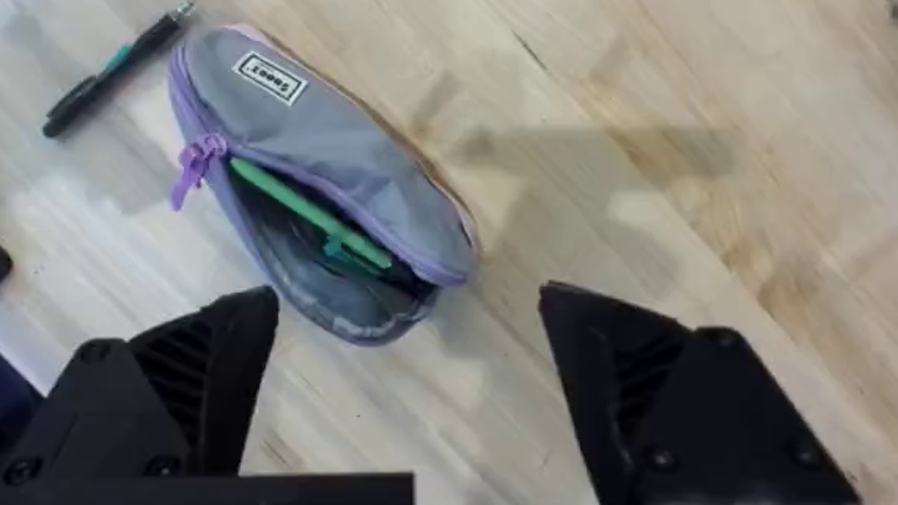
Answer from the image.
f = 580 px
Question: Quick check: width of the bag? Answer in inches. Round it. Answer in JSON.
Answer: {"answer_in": 4}

